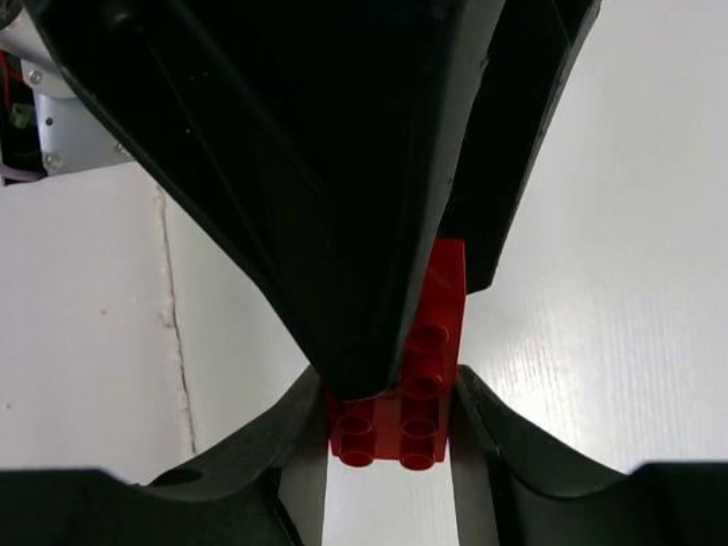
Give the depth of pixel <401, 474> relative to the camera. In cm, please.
37.0 cm

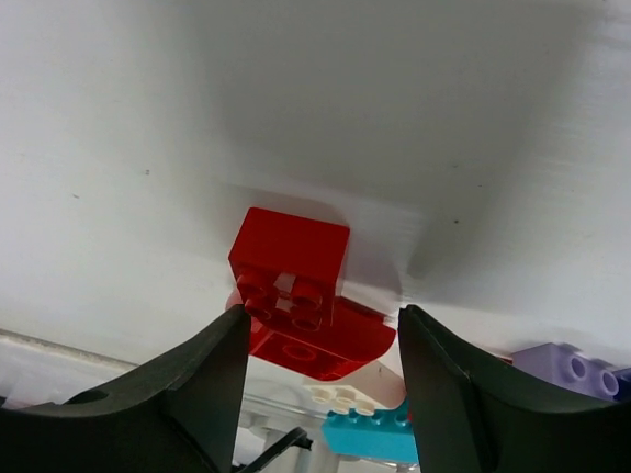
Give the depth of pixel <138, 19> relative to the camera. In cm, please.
8.8 cm

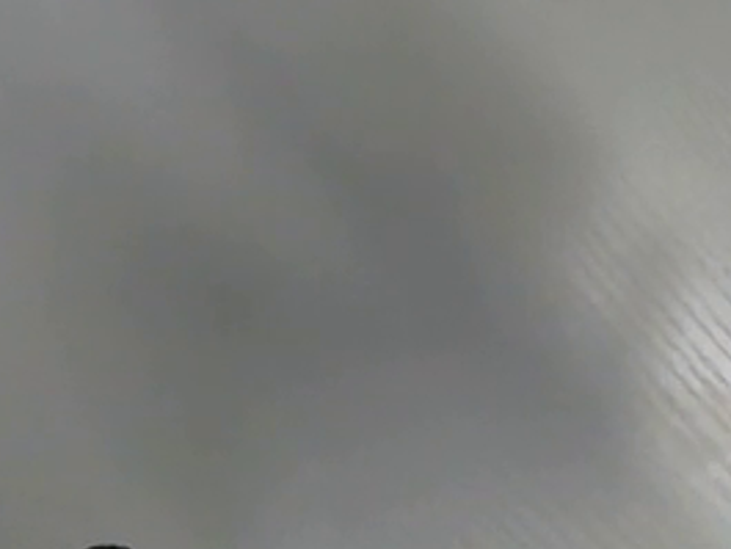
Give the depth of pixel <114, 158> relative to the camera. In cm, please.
31.5 cm

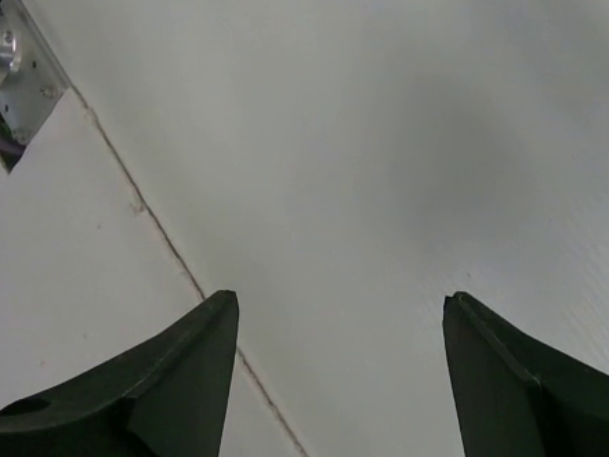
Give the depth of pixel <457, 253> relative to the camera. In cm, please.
33.1 cm

